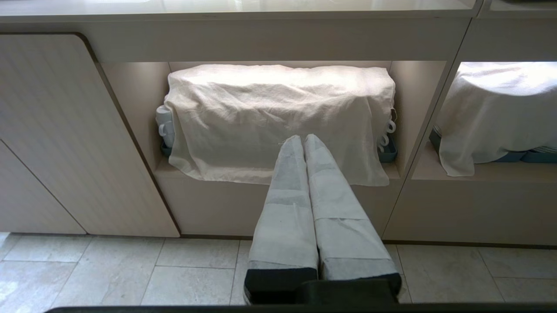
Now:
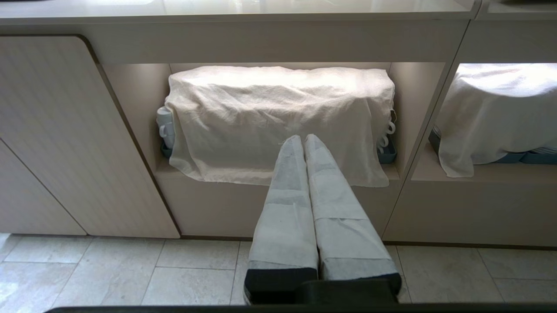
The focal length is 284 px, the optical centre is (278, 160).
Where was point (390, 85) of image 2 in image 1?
[391, 84]
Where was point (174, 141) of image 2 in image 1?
[174, 139]
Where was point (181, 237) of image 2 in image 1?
[180, 236]
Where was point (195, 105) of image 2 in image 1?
[194, 104]
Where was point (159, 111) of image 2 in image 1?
[158, 110]
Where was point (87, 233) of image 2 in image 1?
[86, 232]
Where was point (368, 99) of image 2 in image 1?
[368, 98]
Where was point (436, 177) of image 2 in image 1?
[436, 176]
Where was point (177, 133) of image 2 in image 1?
[176, 132]
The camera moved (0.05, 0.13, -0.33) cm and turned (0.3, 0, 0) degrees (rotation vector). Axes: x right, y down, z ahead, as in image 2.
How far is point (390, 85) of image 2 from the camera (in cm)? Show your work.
Match in image 1: (391, 84)
Lens distortion: small
Corrected for the turn = (391, 84) rotated by (-0.3, 0, 0) degrees = (391, 86)
Shift in x = 391 − 390 = 1 px, too small to triangulate
Depth by eye ≈ 89.8 cm
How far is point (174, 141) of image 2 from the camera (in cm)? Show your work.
Match in image 1: (174, 139)
Lens distortion: small
Corrected for the turn = (174, 139) rotated by (-0.3, 0, 0) degrees = (174, 140)
Shift in y = 140 − 141 = -1 px, too small to triangulate
Depth by eye ≈ 94.2 cm
